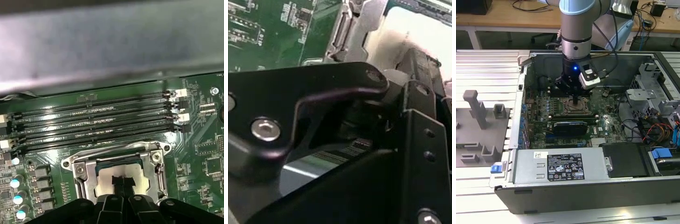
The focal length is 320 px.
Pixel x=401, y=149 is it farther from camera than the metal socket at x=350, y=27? nope
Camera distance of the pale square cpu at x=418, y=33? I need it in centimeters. 15.0 cm
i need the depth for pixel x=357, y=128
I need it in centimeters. 11.0 cm
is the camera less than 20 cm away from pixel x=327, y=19 yep
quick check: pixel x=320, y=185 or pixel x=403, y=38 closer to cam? pixel x=320, y=185
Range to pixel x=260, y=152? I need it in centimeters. 7.0 cm
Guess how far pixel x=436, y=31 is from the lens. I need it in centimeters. 14.8 cm
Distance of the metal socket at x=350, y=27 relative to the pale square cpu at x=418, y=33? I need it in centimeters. 3.3 cm
